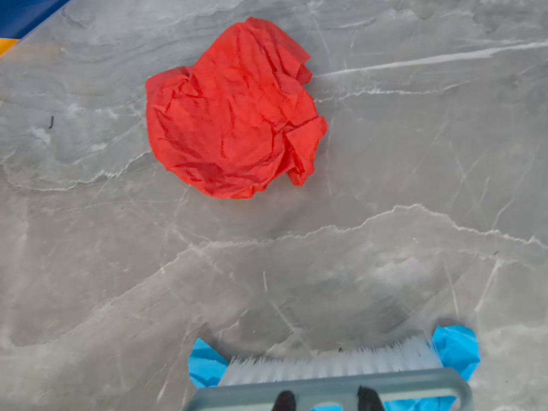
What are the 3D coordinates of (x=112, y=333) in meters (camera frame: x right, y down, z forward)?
(-0.100, 0.077, 0.235)

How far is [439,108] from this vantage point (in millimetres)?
196

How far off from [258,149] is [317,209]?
0.051 m

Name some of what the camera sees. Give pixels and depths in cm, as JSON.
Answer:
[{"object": "blue scrap", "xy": [458, 347], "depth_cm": 15.9}]

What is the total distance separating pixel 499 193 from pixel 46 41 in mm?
375

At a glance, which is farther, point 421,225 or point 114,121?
point 114,121

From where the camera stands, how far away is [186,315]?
0.725 feet

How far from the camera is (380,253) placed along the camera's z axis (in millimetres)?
188

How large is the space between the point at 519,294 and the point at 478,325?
26 mm

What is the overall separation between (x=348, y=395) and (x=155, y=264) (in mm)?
178

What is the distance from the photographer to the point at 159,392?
0.215m

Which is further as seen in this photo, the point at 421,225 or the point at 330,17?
the point at 330,17

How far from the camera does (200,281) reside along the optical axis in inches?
8.80

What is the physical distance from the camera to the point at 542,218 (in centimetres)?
16.2

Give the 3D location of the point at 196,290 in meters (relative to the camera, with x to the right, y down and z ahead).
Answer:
(-0.046, 0.050, 0.223)

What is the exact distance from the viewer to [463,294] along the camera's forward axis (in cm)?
16.8

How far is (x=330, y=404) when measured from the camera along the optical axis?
8.3 centimetres

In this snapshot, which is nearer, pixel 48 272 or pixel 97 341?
pixel 97 341
